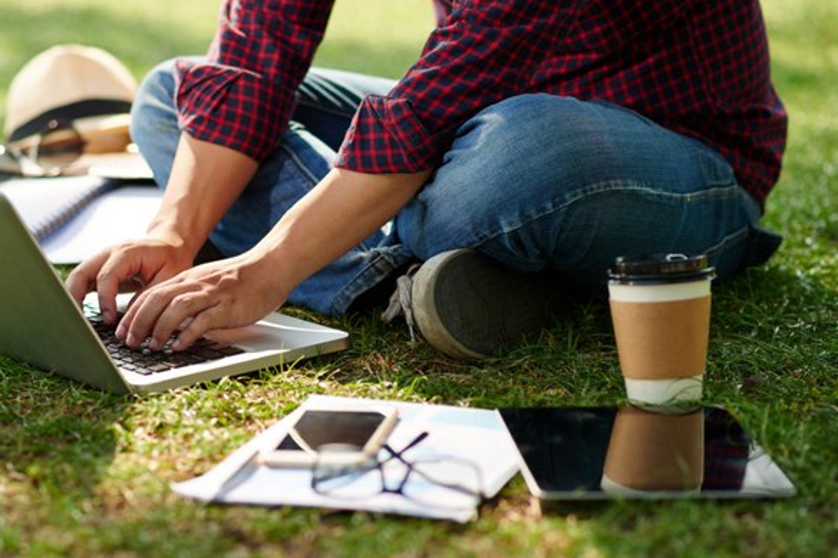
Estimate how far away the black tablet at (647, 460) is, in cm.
149.8
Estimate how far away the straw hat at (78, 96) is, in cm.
339.1
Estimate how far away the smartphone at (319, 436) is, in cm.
154.7
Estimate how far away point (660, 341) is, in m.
1.612
